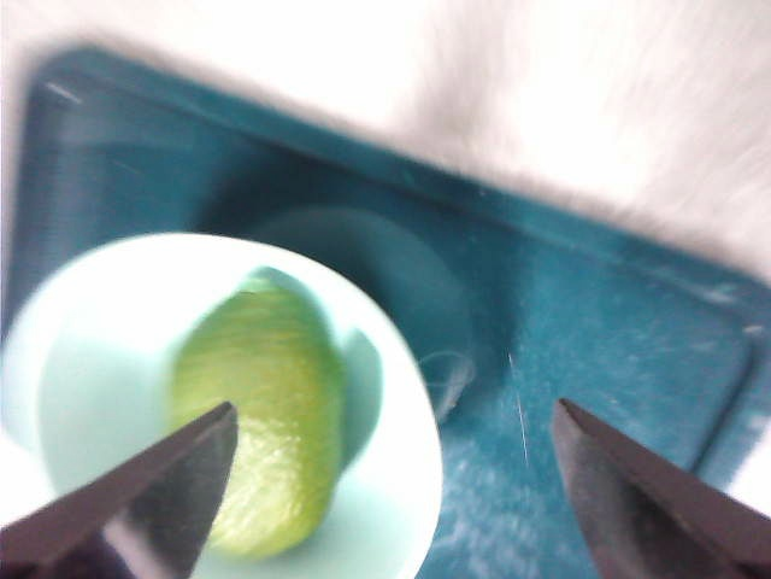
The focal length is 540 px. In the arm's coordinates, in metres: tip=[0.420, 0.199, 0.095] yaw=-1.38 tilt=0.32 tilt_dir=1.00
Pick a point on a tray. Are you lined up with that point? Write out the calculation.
Tray: at (601, 338)
Going straight down, the gripper lands at: (414, 393)
Gap right in the image ≈ 0.050 m
Gap up in the image ≈ 0.008 m
Image right, in the arm's axes = (cos(yaw), sin(yaw)) = (cos(-1.38), sin(-1.38)) = (0.190, -0.982)
Image up, in the arm's axes = (-sin(yaw), cos(yaw)) = (0.982, 0.190)
Move = gap right * image right + gap up * image up = 0.050 * (0.190, -0.982) + 0.008 * (0.982, 0.190) = (0.017, -0.048) m
New position = tip + move = (0.420, 0.199) + (0.017, -0.048) = (0.437, 0.151) m
Distance to move = sqrt(0.017^2 + (-0.048)^2) = 0.051 m
Lined up (within 0.02 m)? 0.051 >= 0.02, so no
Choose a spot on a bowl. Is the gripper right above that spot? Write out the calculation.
Bowl: at (398, 483)
Going straight down, the gripper lands at: (414, 393)
Gap right in the image ≈ -0.008 m
Gap up in the image ≈ -0.035 m
Image right, in the arm's axes = (cos(yaw), sin(yaw)) = (cos(-1.38), sin(-1.38)) = (0.190, -0.982)
Image up, in the arm's axes = (-sin(yaw), cos(yaw)) = (0.982, 0.190)
Move = gap right * image right + gap up * image up = -0.008 * (0.190, -0.982) + (-0.035) * (0.982, 0.190) = (-0.036, 0.001) m
New position = tip + move = (0.420, 0.199) + (-0.036, 0.001) = (0.384, 0.200) m
Distance to move = sqrt((-0.036)^2 + 0.001^2) = 0.036 m
Lined up (within 0.02 m)? 0.036 >= 0.02, so no
